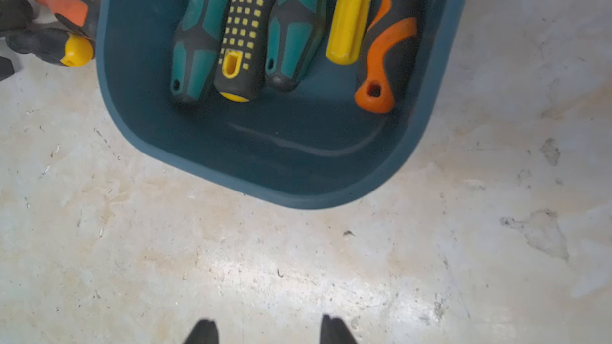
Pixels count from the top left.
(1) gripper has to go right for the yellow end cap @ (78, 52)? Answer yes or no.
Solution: No
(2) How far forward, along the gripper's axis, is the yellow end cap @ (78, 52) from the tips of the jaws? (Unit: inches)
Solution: Estimated 7.1 inches.
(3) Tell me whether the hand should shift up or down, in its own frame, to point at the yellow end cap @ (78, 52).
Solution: It's up in the gripper's frame.
